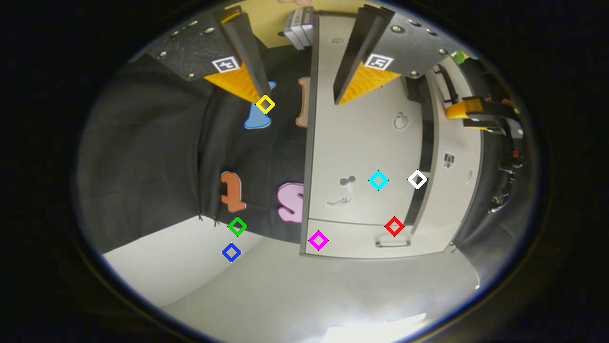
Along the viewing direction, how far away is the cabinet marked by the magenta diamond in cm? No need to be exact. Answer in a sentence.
The distance between the camera and the cabinet marked by the magenta diamond comes out to 40 centimeters.

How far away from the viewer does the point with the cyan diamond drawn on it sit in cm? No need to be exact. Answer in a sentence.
The point with the cyan diamond drawn on it has a depth from the camera of 32 centimeters.

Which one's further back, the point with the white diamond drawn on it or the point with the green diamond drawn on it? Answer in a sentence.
From the camera's viewpoint, the farther of the point with the white diamond drawn on it and the point with the green diamond drawn on it is the point with the green diamond drawn on it.

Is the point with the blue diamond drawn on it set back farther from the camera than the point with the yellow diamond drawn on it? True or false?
true

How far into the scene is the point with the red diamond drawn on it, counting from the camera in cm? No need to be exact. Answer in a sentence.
From the lens, the point with the red diamond drawn on it is about 34 centimeters away.

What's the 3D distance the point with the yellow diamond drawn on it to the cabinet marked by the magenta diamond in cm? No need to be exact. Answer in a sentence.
Straight-line distance, the point with the yellow diamond drawn on it to the cabinet marked by the magenta diamond: 41 centimeters.

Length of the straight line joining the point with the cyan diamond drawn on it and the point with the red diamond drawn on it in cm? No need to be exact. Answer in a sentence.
A straight line from the point with the cyan diamond drawn on it to the point with the red diamond drawn on it would be 17 centimeters long.

